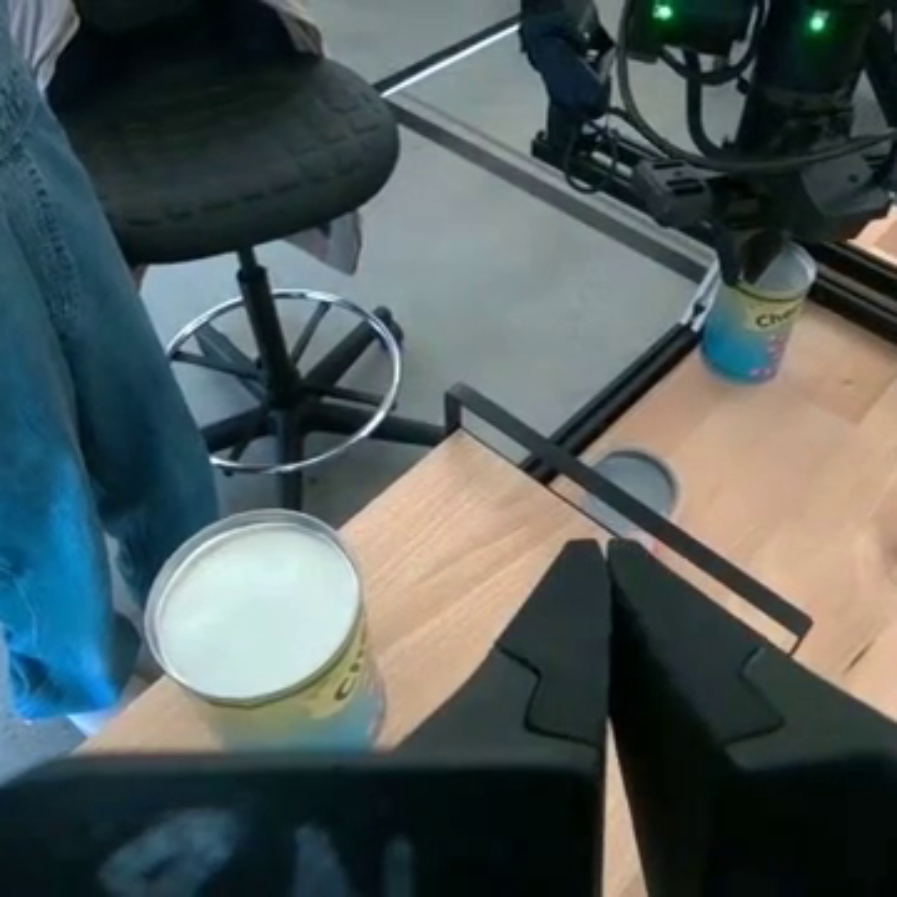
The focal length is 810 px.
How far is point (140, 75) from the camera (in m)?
1.111
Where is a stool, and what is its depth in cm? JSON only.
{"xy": [232, 150], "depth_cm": 102.1}
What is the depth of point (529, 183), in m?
2.139
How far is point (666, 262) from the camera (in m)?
1.950
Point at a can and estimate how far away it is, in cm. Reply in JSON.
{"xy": [255, 601], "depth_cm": 25.9}
